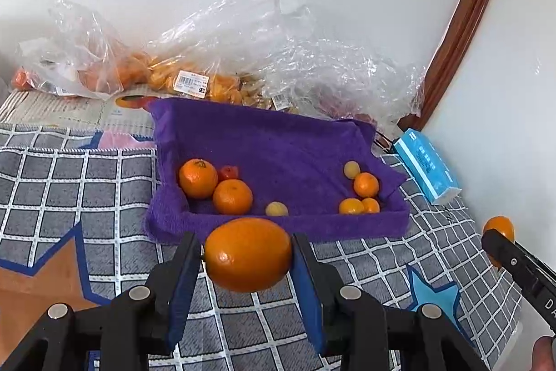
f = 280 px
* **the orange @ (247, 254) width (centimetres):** 3.4
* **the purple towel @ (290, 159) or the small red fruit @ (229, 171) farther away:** purple towel
